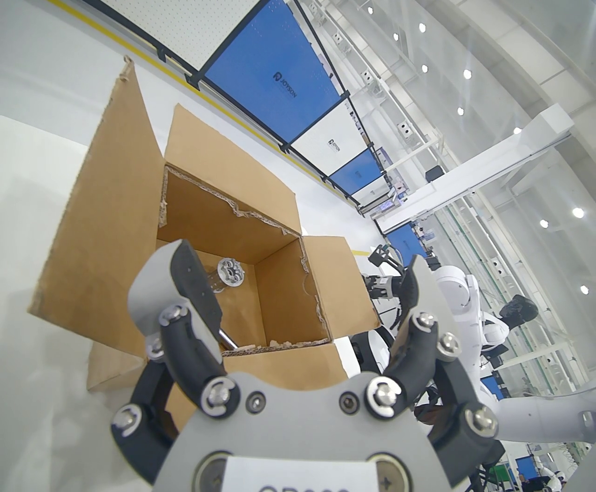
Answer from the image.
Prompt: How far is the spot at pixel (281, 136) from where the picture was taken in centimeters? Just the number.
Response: 300

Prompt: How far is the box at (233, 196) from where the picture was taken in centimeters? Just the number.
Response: 36

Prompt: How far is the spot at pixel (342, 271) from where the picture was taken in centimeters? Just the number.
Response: 50

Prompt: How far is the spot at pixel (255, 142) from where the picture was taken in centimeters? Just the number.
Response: 253

